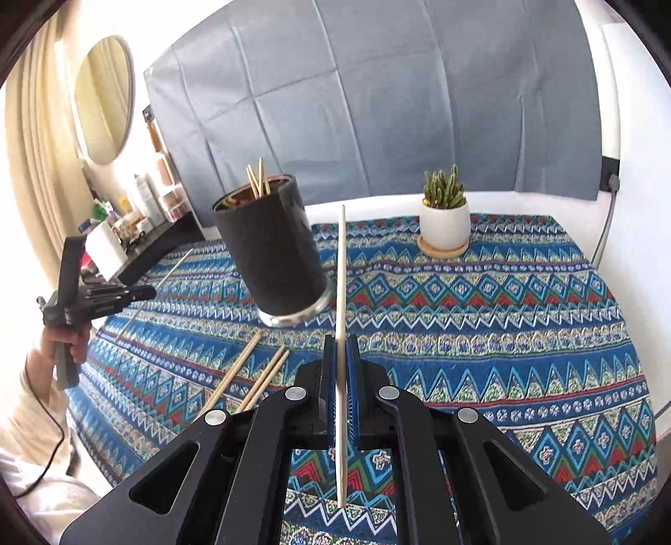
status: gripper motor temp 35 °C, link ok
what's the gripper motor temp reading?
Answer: 35 °C
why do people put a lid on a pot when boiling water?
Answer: It traps the heat so the water boils faster.
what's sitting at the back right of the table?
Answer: a small potted cactus
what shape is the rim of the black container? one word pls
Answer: Round
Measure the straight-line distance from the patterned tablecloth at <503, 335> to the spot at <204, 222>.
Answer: About 857 millimeters.
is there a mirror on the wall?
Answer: Yes, there's one on the wall at the upper left.
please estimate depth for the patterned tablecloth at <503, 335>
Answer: It's about 226 millimeters away.
